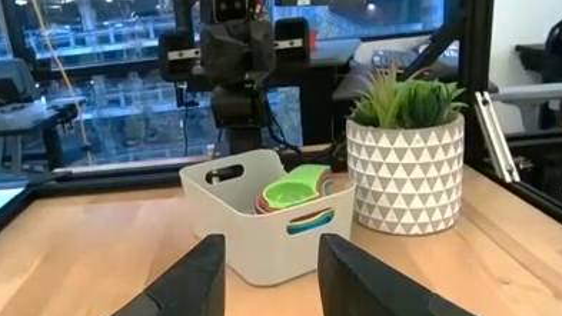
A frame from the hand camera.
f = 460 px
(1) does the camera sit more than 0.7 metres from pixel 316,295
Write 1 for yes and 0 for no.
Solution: 0
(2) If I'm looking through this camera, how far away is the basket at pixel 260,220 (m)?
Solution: about 0.432 metres
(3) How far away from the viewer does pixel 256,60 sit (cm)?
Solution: about 55.6 centimetres
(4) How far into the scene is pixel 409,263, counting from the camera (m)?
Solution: about 0.489 metres
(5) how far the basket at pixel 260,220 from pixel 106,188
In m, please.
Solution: about 0.418 metres
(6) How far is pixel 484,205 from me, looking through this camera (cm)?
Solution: about 62.7 centimetres
